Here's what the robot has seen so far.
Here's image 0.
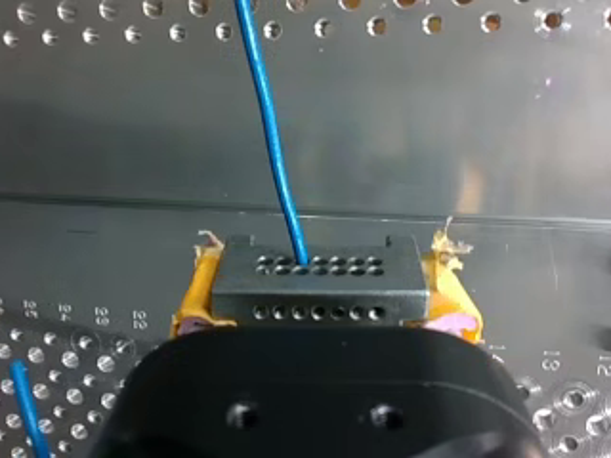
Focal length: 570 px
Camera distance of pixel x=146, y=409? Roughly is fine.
~7 cm

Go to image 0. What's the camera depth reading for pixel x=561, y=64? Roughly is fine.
~20 cm

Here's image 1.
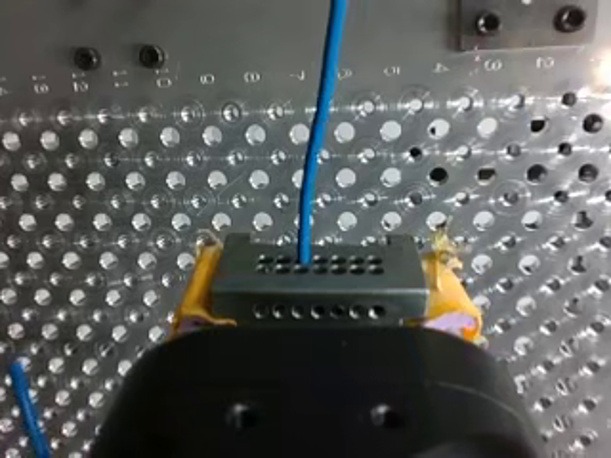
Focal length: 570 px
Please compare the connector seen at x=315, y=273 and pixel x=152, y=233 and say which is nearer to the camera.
the connector seen at x=315, y=273

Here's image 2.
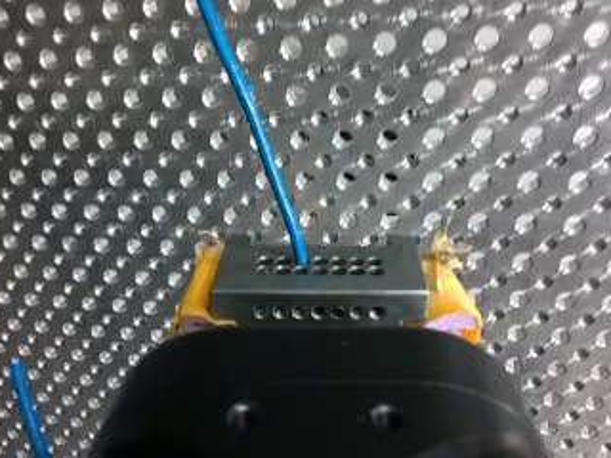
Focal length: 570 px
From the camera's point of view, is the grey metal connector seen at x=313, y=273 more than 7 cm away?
yes

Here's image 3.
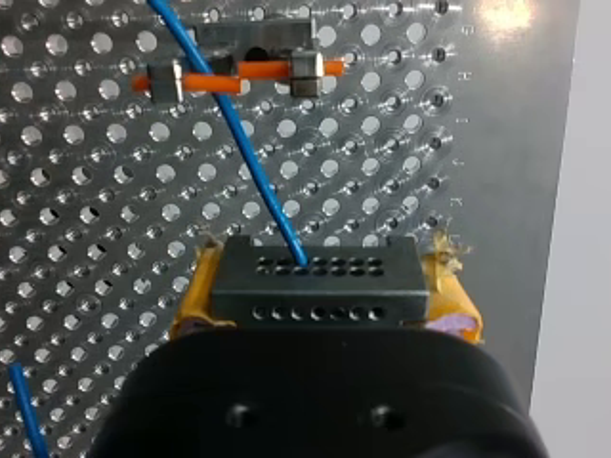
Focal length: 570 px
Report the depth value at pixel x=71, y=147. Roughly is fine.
~28 cm

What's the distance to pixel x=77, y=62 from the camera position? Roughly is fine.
~26 cm

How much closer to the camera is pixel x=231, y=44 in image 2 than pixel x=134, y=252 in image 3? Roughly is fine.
5 cm

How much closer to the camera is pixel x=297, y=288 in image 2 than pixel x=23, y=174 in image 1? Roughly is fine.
17 cm

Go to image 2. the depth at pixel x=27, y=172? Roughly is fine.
~31 cm

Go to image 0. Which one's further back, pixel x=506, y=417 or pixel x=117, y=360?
pixel x=117, y=360

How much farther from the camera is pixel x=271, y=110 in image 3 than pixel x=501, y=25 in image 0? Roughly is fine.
7 cm

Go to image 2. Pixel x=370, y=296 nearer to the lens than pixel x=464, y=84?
yes

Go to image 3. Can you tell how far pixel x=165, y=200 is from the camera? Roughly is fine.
~29 cm

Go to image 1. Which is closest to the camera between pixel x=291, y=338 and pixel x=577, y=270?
pixel x=291, y=338

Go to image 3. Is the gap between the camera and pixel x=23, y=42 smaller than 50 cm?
yes

